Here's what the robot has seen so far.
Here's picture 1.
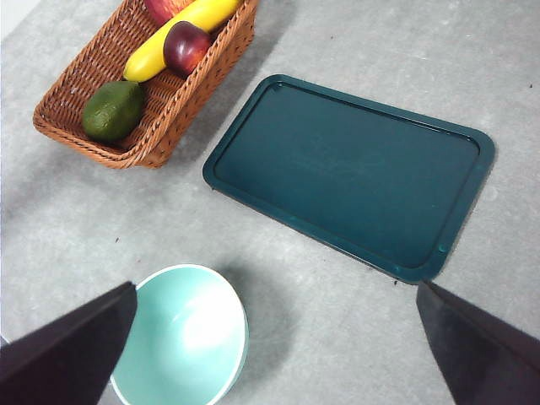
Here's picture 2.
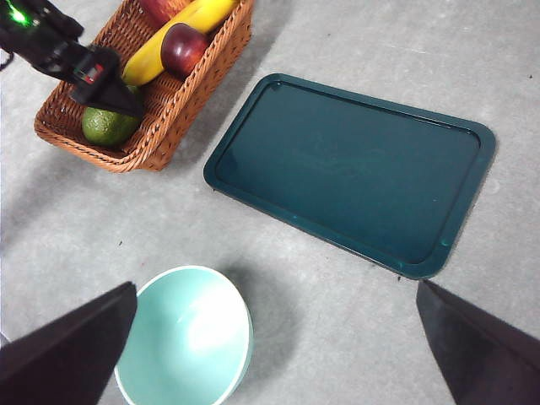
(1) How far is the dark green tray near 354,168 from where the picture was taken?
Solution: Looks like 0.386 m.
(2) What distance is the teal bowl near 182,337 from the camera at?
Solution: The depth is 0.366 m.
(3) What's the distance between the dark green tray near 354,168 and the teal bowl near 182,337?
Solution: It's about 0.238 m.
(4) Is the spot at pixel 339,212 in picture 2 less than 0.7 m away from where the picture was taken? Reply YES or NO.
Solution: YES
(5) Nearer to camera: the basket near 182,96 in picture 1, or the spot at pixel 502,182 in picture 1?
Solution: That's the spot at pixel 502,182 in picture 1.
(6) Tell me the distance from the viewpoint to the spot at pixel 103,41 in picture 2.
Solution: Around 0.509 m.
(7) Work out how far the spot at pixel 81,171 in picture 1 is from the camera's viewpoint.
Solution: Roughly 0.498 m from the viewpoint.
